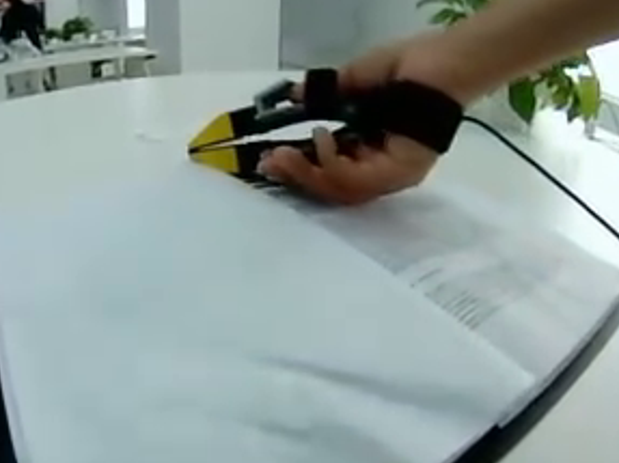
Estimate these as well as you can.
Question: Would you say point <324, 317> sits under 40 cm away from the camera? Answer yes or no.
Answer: Yes.

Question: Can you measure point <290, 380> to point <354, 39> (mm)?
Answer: 3322 mm.

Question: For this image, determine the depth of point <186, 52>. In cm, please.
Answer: 264.1 cm.

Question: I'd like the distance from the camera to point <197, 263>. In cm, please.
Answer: 23.1 cm.

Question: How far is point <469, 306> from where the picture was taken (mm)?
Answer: 217 mm.

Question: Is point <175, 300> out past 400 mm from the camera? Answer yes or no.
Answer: No.

